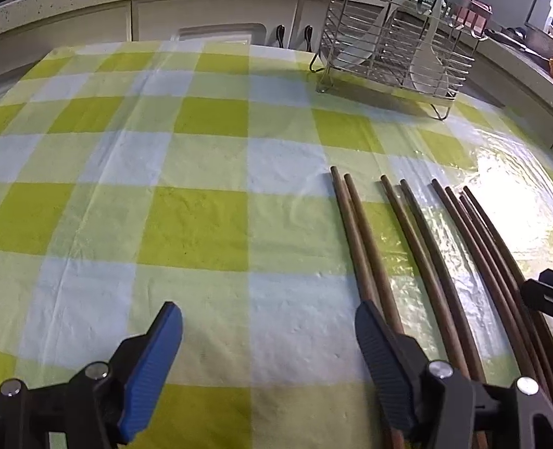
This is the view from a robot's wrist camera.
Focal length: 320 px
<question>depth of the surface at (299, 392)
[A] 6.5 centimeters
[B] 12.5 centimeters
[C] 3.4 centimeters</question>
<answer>B</answer>
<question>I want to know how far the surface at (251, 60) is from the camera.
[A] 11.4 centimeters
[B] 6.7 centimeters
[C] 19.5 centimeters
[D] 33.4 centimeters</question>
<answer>D</answer>
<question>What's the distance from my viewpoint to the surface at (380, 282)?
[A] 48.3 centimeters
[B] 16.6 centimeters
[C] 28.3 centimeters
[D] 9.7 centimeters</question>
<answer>B</answer>
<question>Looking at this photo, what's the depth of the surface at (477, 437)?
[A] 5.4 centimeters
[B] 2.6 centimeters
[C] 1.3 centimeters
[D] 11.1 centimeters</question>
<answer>D</answer>
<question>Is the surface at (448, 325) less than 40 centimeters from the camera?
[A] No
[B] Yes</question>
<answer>B</answer>
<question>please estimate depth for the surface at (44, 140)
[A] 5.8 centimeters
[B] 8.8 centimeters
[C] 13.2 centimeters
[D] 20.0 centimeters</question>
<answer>D</answer>
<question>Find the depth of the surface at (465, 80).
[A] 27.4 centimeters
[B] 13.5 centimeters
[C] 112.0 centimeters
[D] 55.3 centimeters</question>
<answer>D</answer>
